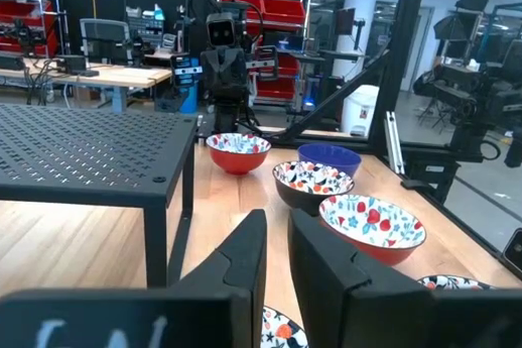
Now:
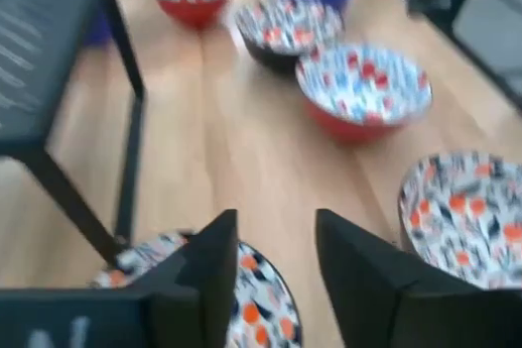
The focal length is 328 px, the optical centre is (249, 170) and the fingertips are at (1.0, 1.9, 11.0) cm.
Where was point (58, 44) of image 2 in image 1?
[177, 155]
